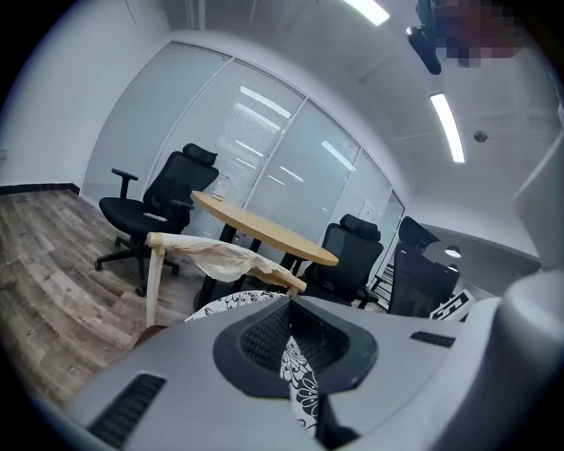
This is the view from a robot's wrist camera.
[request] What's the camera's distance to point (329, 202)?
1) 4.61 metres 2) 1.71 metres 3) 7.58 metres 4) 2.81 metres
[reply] 2)
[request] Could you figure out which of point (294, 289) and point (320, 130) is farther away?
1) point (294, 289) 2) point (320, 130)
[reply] 2)
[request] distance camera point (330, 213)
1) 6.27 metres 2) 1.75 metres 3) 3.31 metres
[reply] 2)
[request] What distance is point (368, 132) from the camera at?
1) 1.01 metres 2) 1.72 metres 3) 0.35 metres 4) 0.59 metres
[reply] 2)
